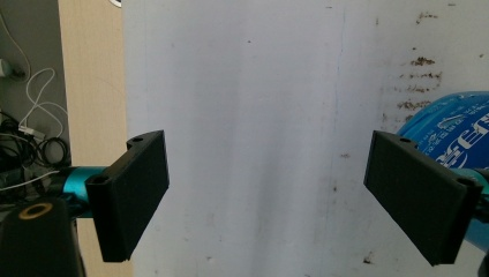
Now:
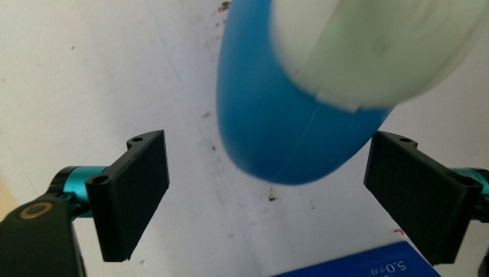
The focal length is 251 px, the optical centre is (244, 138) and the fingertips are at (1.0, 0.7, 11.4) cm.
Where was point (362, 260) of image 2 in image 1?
out of view
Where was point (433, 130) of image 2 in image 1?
out of view
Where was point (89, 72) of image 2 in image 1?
[252, 69]
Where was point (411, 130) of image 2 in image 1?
out of view
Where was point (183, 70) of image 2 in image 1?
[344, 105]
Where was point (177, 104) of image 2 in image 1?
[320, 133]
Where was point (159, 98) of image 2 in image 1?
[306, 120]
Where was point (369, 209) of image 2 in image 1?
out of view
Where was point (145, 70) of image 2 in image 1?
[306, 90]
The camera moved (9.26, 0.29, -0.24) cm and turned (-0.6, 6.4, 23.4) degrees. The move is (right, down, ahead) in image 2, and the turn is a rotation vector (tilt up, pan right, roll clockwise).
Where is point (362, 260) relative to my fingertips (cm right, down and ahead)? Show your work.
Match in image 1: out of view, so can't triangulate
Estimated depth ≈ 24.2 cm
Right of the camera = (x - centre x) * depth / focal length = (362 - 244) * 24.2 / 251 = 11.4 cm
Down from the camera = (y - centre y) * depth / focal length = (260 - 138) * 24.2 / 251 = 11.8 cm
From the fingertips = (right, down, depth) - fingertips = (11.4, 11.8, 24.2) - (1.0, 0.7, 11.4) = (10.4, 11.1, 12.8) cm
Between the fingers? no
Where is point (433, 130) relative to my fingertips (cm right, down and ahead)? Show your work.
Match in image 1: out of view, so can't triangulate
Estimated depth ≈ 22.5 cm
Right of the camera ≈ 17.1 cm
Down from the camera ≈ -0.7 cm
From the fingertips = (right, down, depth) - fingertips = (17.1, -0.7, 22.5) - (1.0, 0.7, 11.4) = (16.1, -1.4, 11.1) cm
Between the fingers? no
